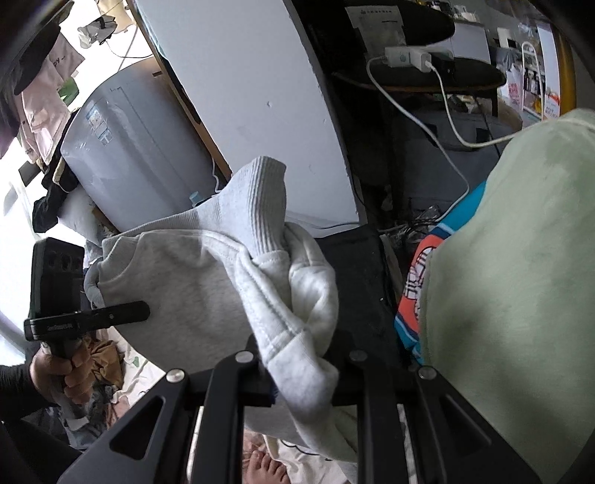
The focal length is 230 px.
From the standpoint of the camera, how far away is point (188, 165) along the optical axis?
733 millimetres

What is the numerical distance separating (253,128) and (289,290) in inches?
15.60

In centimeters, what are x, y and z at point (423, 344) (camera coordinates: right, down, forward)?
(11.3, 8.3, 17.2)

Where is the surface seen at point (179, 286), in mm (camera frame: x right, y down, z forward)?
(-87, 24, 151)

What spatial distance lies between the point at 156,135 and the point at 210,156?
0.27 metres

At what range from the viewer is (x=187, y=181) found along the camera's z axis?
73.5 cm

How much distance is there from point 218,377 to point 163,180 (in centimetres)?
76.6

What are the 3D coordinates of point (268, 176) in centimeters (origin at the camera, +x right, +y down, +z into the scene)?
(-1.6, -4.3, 12.2)

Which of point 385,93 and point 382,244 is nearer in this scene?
point 385,93

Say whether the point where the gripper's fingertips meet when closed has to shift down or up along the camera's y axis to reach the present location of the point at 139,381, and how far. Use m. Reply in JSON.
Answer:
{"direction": "down", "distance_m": 0.407}

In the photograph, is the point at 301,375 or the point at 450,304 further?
the point at 450,304

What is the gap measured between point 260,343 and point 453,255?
0.561 ft

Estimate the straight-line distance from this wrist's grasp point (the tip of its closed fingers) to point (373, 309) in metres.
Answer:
0.32

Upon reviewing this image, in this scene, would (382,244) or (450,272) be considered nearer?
(450,272)

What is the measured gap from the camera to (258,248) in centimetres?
11.0

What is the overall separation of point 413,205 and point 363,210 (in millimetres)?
198

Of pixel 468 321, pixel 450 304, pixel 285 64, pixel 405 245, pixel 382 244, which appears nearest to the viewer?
pixel 468 321

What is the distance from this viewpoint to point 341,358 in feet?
0.26

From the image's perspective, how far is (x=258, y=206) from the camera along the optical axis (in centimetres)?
11.6

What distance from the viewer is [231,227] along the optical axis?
13.9cm

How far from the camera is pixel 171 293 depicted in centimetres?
15.0

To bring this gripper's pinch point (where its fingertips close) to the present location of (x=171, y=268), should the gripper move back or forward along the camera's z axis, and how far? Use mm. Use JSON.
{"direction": "forward", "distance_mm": 26}

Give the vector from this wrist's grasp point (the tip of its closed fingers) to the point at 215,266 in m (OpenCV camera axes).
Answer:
(-0.058, -0.027, 0.021)

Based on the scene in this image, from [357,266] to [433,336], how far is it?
31.9cm

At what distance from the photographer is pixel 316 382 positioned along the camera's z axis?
0.06 metres

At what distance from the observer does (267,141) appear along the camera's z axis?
0.41 meters

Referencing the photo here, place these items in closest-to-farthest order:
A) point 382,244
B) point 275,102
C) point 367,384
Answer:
1. point 367,384
2. point 275,102
3. point 382,244
